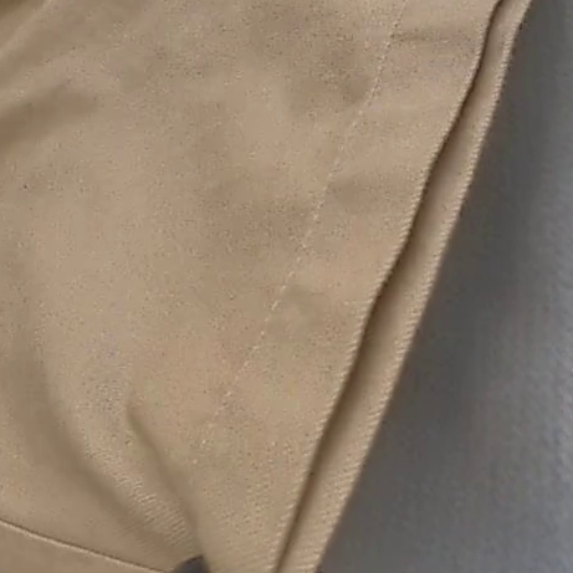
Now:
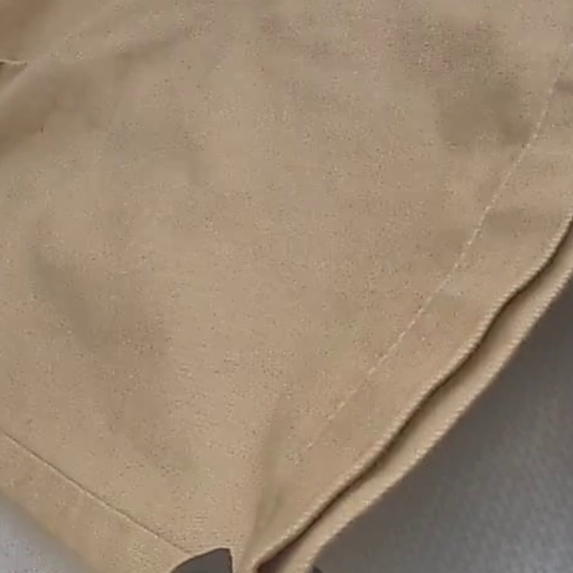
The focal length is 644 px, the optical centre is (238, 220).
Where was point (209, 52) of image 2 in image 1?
[90, 182]
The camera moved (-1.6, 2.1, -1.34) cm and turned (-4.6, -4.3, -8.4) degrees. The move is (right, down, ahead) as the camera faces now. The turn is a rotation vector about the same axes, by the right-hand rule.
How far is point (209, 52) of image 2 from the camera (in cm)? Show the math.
In image 1: (90, 182)
Lens distortion: small
With the camera's turn undone = (90, 182) rotated by (4.6, 4.3, 8.4) degrees = (150, 113)
Shift in y = 113 - 52 = 61 px
Pixels from centre = 113 - 220 = -107 px
Depth = (focal length * move down - pixels from centre * move ahead) / shift = (644 * 2.1 - (-107) * (-1.34)) / 61 = (1352.4 - 143.38) / 61 = 1209.02 / 61 = 19.8 cm
